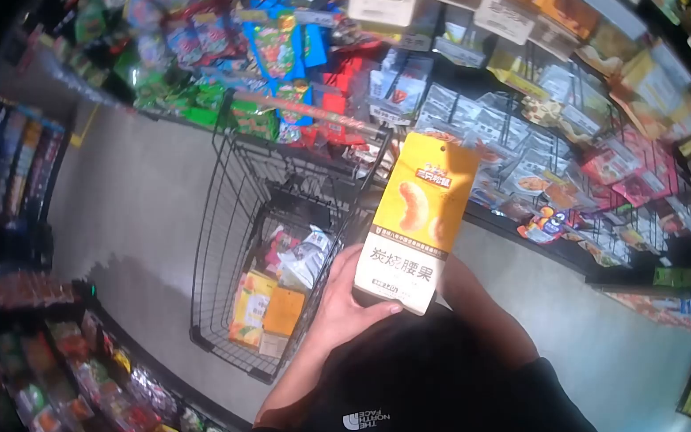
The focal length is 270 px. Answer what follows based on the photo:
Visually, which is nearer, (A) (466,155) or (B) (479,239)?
(A) (466,155)

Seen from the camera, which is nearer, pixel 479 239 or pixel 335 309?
pixel 335 309

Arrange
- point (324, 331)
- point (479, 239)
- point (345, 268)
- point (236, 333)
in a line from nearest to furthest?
1. point (324, 331)
2. point (345, 268)
3. point (236, 333)
4. point (479, 239)

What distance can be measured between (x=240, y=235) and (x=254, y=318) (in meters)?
0.296

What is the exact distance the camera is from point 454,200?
1.142 ft

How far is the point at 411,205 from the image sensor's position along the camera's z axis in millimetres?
359

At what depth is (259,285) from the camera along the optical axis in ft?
2.776

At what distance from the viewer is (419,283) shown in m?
0.342

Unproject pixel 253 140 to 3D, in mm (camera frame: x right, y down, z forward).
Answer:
(-503, -415, 1383)

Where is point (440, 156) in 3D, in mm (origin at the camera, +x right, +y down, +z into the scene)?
(131, -86, 360)

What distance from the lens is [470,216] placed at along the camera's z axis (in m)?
1.333

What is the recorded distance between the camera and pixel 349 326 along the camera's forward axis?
0.332 meters

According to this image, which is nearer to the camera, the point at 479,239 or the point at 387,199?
the point at 387,199

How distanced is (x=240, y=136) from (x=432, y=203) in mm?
1262

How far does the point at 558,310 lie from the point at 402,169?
1538 millimetres

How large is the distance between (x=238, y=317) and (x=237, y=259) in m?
0.215

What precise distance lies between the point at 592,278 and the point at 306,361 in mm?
1758

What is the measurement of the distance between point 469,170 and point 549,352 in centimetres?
165.6

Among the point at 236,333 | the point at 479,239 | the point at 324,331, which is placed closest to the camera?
the point at 324,331

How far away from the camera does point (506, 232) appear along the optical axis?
1232mm

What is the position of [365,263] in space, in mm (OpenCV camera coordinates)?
(27, 65, 366)

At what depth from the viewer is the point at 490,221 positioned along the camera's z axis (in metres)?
1.264

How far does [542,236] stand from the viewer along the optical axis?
3.430 feet
